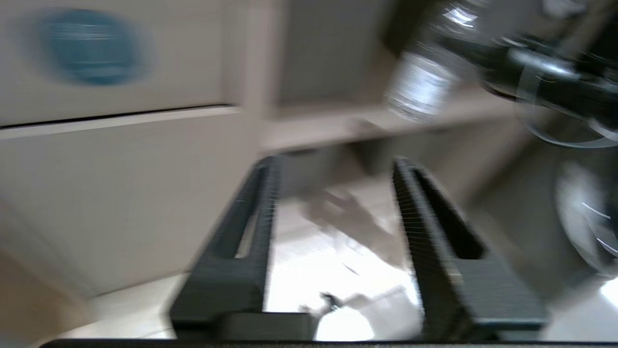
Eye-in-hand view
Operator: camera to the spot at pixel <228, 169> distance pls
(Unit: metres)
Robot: It's about 0.560 metres away.
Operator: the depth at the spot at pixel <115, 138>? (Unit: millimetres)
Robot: Maybe 423 millimetres.
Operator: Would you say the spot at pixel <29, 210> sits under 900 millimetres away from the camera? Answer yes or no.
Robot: Yes.
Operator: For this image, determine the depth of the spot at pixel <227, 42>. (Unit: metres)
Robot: Maybe 0.393 metres.
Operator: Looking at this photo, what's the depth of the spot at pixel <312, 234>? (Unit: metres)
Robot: Roughly 0.980 metres from the viewpoint.
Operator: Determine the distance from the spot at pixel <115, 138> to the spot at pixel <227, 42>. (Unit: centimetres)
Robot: Looks like 20.1 centimetres.
